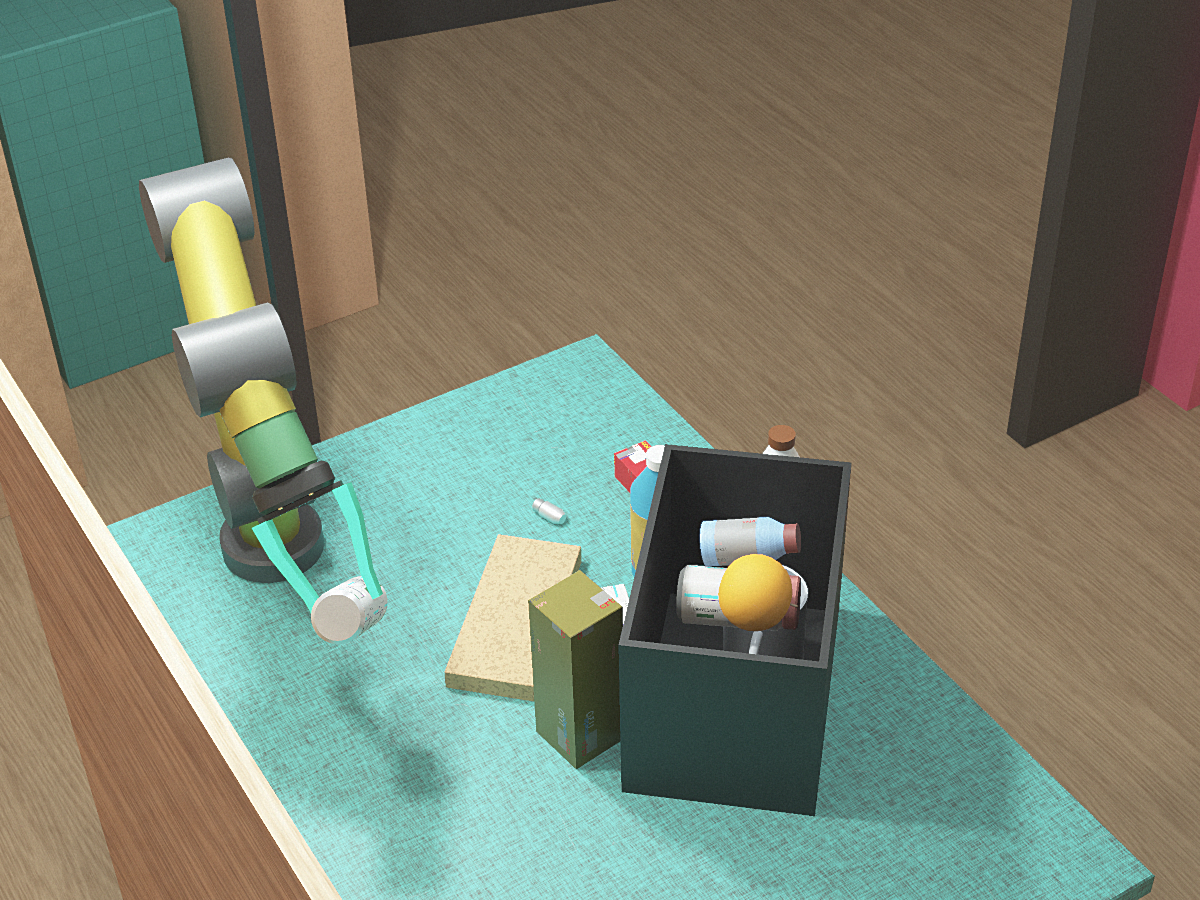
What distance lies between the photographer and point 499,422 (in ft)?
8.152

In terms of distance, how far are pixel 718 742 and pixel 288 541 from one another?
605 mm

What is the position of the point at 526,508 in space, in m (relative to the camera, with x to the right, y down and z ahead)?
(-0.088, 0.070, 2.362)

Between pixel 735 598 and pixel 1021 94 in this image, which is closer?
pixel 735 598

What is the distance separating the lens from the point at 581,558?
7.499 ft

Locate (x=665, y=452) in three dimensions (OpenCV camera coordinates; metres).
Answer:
(0.070, 0.003, 2.099)

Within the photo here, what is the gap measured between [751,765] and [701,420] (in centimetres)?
189.4

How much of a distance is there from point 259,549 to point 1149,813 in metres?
1.561

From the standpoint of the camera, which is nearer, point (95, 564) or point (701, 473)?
point (95, 564)

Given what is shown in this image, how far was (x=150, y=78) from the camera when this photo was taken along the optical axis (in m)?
3.637

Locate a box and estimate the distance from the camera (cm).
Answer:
(576, 667), 195.6 cm

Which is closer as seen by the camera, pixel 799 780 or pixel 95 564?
pixel 95 564

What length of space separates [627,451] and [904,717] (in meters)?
0.494

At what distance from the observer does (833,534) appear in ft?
7.024

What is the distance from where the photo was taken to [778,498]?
212.1cm

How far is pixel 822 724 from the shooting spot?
6.270 feet

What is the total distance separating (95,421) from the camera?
3.857m

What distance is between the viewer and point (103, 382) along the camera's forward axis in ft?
12.958
